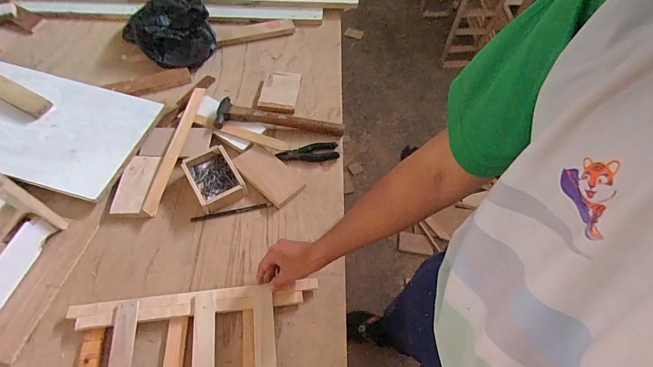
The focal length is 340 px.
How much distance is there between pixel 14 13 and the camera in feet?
3.480

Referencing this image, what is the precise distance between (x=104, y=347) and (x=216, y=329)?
180 mm

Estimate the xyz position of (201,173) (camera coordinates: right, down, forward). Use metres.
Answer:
(-0.270, -0.022, 0.743)

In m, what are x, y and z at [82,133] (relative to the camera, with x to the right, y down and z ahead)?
(-0.551, -0.114, 0.776)

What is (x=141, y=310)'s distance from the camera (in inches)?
23.38

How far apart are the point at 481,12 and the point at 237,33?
1458 millimetres

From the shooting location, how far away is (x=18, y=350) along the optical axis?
0.572 m

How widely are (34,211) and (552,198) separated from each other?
2.556 feet

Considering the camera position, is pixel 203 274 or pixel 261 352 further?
pixel 203 274

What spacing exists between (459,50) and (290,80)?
5.056ft

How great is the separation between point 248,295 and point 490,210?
1.489ft

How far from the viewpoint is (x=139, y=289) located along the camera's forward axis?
2.043ft

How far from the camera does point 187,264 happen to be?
65.9 centimetres

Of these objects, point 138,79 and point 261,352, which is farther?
point 138,79

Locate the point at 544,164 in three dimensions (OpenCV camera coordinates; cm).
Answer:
(15.5, -1.4, 24.5)

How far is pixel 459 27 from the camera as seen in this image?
6.329 ft

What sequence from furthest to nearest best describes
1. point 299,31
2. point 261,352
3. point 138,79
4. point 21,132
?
point 299,31 → point 138,79 → point 21,132 → point 261,352

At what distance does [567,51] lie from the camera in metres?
0.229

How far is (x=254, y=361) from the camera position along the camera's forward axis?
571 millimetres

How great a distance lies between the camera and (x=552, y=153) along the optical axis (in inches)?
9.35

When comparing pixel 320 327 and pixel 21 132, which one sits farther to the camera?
pixel 21 132

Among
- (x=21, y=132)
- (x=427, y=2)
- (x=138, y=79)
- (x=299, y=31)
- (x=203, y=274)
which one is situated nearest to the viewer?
(x=203, y=274)

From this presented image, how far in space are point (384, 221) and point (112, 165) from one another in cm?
61.8
